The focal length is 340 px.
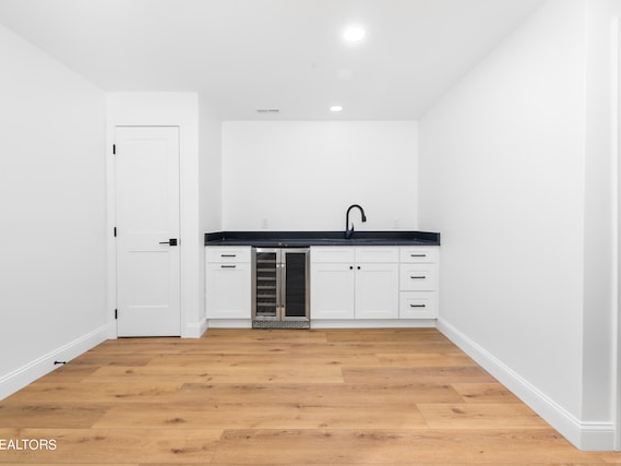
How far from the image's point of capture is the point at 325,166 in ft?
14.4

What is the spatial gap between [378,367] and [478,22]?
2.54m

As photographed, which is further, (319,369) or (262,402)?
(319,369)

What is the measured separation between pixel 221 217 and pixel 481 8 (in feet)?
10.9

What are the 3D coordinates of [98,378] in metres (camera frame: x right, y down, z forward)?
(-1.57, 1.08, 2.50)

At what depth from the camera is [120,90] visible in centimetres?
329

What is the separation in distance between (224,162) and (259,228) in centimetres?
96

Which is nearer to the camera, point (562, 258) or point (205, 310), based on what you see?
point (562, 258)

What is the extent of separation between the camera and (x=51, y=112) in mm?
2630

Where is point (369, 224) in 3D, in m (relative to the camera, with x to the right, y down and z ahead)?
(0.76, -0.11, 4.41)

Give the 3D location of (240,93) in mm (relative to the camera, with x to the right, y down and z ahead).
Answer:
(-698, -1395, 3385)

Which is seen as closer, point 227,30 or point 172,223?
point 227,30

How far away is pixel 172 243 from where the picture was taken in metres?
3.37

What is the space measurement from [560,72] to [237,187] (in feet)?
11.2

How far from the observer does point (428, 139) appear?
398 centimetres

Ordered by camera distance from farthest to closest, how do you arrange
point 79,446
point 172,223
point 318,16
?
point 172,223, point 318,16, point 79,446

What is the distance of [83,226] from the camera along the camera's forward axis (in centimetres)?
300

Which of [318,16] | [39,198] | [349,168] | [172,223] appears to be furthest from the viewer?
[349,168]

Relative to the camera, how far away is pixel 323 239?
4.29 metres

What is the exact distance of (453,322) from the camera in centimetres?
333

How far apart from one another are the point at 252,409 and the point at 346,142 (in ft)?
10.9

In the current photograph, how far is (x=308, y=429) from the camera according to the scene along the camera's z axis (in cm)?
187

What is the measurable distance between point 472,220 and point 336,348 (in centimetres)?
165
